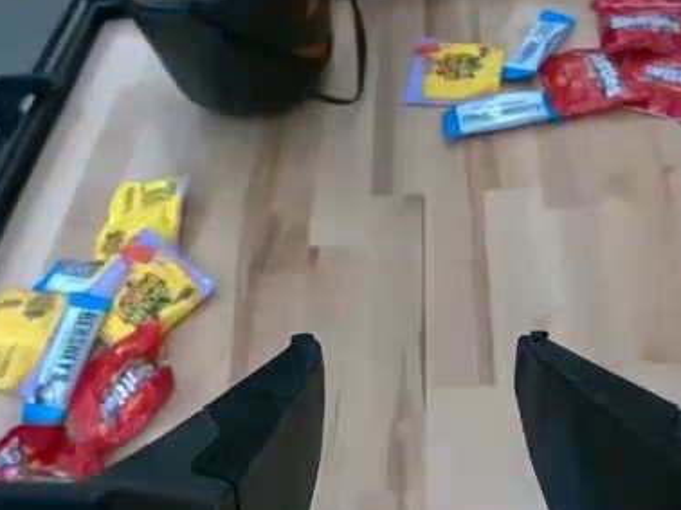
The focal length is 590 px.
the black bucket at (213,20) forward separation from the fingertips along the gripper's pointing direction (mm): 351
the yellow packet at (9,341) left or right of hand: left
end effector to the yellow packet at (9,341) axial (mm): 275
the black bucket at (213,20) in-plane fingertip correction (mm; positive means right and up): [-123, 73]
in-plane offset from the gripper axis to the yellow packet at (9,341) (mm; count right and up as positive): [-271, -144]
